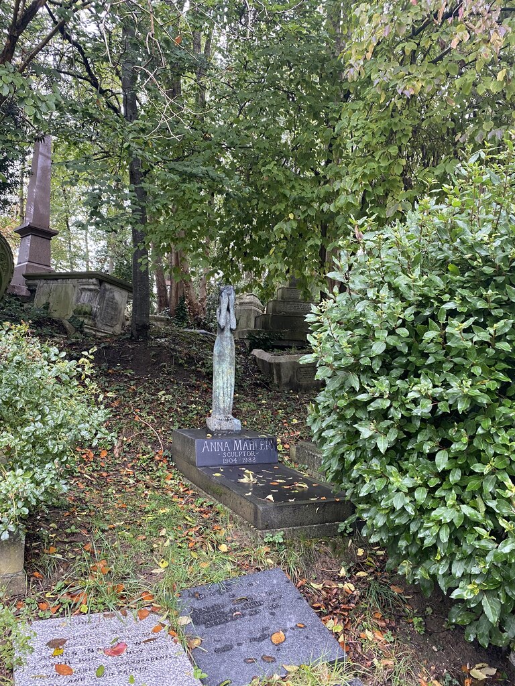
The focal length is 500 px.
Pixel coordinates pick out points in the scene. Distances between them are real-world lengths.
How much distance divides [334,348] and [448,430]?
2.96 feet

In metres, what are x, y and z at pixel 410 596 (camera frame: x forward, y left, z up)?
(3.55, -1.09, -1.81)

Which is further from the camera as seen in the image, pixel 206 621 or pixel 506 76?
pixel 506 76

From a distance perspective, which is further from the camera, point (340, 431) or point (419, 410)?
point (340, 431)

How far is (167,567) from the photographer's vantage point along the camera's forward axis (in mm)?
3584

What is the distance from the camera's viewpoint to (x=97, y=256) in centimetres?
2705

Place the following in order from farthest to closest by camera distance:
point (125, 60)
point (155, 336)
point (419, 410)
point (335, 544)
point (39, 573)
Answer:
point (155, 336), point (125, 60), point (335, 544), point (39, 573), point (419, 410)

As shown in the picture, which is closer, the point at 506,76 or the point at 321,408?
the point at 321,408

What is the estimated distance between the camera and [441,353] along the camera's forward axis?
294cm

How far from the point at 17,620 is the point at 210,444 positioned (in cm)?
263

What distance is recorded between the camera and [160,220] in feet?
24.1

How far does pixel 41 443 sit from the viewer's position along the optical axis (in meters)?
3.40

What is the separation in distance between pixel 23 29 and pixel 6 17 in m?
1.01

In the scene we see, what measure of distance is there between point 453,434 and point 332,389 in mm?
890

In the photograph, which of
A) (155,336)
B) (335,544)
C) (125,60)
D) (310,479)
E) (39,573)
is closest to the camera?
(39,573)

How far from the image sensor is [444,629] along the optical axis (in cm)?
329

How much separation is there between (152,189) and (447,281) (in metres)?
4.52

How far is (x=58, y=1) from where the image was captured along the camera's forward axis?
781 centimetres

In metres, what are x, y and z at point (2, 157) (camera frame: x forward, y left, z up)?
(7.75, 3.96, 2.88)

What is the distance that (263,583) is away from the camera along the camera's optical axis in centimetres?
347

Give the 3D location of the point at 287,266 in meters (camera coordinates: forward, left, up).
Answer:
(7.43, -0.44, 1.14)

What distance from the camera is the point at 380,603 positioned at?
355 cm

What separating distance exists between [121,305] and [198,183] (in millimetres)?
4306
